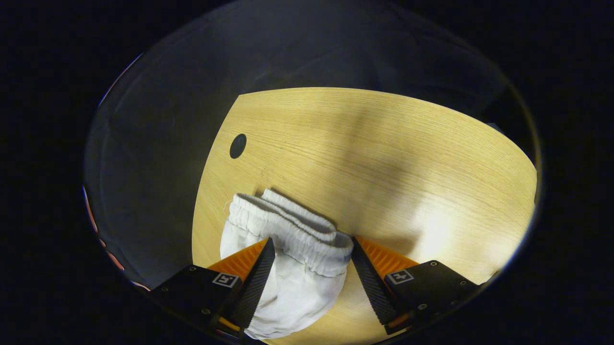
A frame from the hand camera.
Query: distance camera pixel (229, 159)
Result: Roughly 11.1 in.
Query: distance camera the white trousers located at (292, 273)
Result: Roughly 5.1 in.
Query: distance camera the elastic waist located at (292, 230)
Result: Roughly 5.7 in.
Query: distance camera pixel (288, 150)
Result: Roughly 8.3 in.
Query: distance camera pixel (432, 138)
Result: Roughly 4.8 in.
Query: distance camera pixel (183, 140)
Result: Roughly 10.3 in.
